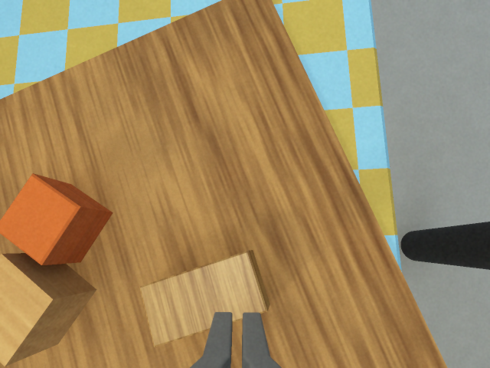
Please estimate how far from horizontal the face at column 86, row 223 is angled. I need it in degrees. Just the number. 90
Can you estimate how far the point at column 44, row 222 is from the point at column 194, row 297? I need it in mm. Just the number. 86
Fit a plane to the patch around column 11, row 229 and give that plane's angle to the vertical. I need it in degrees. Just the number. 90
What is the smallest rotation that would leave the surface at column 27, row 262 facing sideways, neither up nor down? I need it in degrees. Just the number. 0
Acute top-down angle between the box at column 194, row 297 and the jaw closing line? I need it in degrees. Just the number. 19
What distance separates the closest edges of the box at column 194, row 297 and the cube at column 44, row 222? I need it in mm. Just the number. 46
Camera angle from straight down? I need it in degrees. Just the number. 13
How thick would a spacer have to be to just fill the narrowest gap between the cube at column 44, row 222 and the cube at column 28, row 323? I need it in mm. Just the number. 6
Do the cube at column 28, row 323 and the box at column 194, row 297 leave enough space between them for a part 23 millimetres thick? yep
